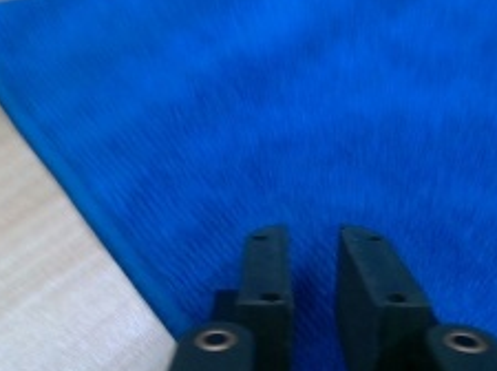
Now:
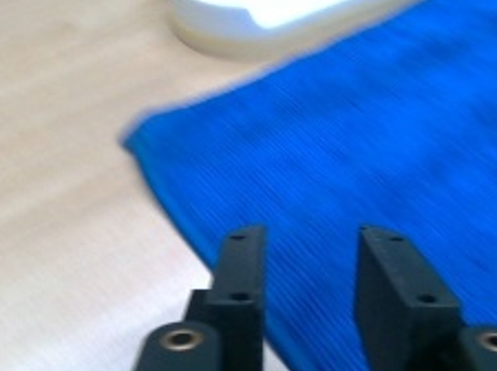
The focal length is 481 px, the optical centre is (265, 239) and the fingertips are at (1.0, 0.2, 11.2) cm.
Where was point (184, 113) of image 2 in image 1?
[35, 3]
